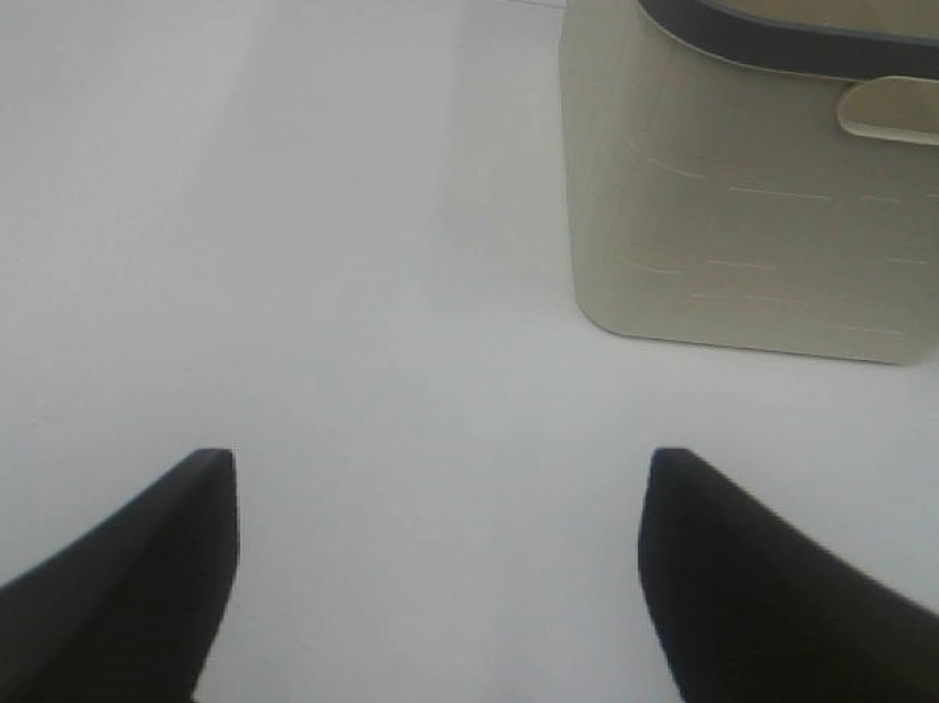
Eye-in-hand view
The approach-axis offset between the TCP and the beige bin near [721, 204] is 0.257m.
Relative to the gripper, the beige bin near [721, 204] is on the right.
